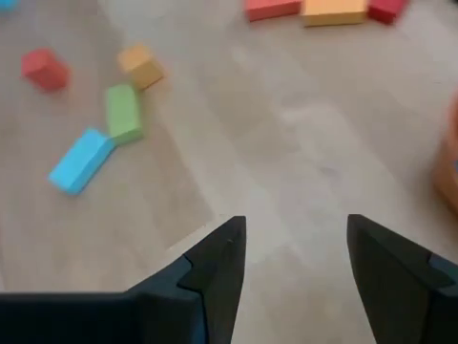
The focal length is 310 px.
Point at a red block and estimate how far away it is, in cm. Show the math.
Pixel: (43, 70)
Opposite edges: (33, 81), (56, 58)
Span in pixels = √((56 - 33)² + (81 - 58)²) = 33 px
True span ≈ 3.4 cm
Depth = focal length × true span / span in pixels = 310 × 3.4 / 33 = 31.9 cm
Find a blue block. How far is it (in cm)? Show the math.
Pixel: (72, 172)
Opposite edges: (60, 188), (103, 134)
Span in pixels = √((103 - 60)² + (188 - 134)²) = 69 px
True span ≈ 6.1 cm
Depth = focal length × true span / span in pixels = 310 × 6.1 / 69 = 27.4 cm
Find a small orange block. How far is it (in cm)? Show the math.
Pixel: (141, 67)
Opposite edges: (128, 74), (153, 57)
Span in pixels = √((153 - 128)² + (74 - 57)²) = 30 px
True span ≈ 2.9 cm
Depth = focal length × true span / span in pixels = 310 × 2.9 / 30 = 30.0 cm
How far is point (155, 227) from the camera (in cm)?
26.4
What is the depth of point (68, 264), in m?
0.266
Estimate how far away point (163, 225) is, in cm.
26.3
